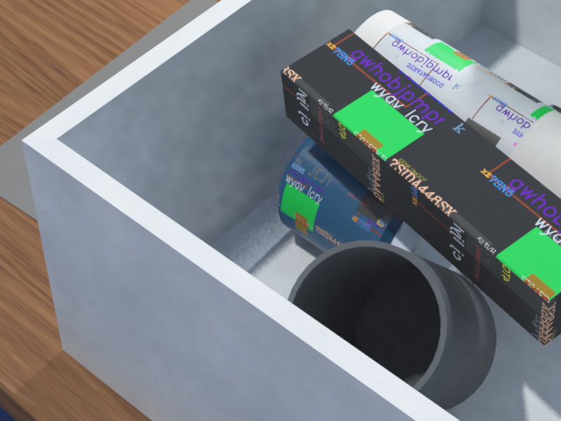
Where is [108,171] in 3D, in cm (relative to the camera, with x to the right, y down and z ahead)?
(-8.9, -2.0, 70.1)

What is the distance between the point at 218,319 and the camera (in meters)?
0.617

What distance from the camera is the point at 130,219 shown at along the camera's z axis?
62.0 centimetres

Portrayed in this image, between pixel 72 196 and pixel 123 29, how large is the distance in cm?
33.9

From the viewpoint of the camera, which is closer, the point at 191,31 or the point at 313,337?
the point at 313,337

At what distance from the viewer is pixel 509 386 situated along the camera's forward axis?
75.9 centimetres

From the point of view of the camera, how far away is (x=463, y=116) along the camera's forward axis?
73.8 centimetres

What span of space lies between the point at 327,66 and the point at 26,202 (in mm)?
236

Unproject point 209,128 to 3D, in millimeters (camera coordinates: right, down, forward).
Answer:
(-40, -45, 756)

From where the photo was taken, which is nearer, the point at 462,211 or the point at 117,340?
the point at 462,211

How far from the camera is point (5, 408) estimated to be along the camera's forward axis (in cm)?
78.0

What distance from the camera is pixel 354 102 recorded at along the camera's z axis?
0.707 metres

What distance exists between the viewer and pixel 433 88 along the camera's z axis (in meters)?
0.748

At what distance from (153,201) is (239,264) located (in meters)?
0.089

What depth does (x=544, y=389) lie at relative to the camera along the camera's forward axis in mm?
758

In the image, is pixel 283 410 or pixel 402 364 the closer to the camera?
pixel 283 410

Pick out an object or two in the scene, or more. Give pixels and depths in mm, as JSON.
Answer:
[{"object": "box", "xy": [435, 175], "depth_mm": 671}]

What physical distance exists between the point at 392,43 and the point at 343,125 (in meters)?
0.088
